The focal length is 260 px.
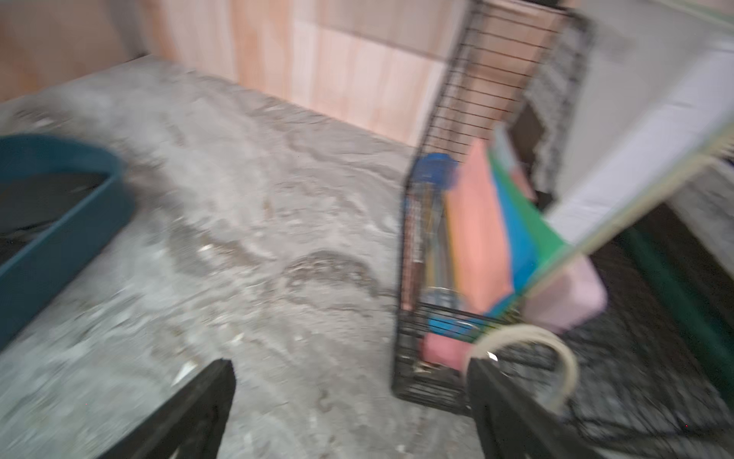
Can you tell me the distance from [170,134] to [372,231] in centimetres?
38.3

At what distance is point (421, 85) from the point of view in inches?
19.53

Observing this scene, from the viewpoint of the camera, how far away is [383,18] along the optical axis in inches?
17.97

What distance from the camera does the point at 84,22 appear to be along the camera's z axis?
1.688 ft

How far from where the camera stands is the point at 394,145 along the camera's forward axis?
0.528 metres

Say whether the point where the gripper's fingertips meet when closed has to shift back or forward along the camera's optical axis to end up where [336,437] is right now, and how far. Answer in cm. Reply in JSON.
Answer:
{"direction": "forward", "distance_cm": 12.7}

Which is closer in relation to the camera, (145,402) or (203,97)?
(145,402)

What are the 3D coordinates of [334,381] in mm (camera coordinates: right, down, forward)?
(-17, 140, 249)

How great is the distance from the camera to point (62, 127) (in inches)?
16.43

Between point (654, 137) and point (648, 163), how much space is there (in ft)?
0.051

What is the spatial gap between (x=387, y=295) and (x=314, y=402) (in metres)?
0.134

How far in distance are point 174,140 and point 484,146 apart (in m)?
0.492

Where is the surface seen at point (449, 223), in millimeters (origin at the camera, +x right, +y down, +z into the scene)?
(134, -3, 357)

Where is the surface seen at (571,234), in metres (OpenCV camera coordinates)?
(0.184, 0.007, 0.215)

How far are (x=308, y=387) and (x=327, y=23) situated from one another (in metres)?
0.563

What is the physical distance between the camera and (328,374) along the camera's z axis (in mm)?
252

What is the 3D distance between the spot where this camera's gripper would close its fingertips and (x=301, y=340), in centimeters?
19.0

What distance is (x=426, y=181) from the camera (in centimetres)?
41.8

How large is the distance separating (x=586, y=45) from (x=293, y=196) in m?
0.371

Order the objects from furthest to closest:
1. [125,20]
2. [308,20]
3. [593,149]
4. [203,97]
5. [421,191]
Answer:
[125,20], [203,97], [308,20], [421,191], [593,149]

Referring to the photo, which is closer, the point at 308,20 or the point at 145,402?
the point at 145,402

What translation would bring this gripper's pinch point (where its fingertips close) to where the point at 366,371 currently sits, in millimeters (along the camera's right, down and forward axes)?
(13, 86, 163)

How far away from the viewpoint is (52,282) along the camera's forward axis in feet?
0.782

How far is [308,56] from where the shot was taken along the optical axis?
54.1cm

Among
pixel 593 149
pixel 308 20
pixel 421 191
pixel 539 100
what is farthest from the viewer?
pixel 308 20

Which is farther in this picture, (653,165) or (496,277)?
(496,277)

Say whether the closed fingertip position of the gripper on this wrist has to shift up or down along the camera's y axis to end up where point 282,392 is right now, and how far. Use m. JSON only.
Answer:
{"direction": "down", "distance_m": 0.092}
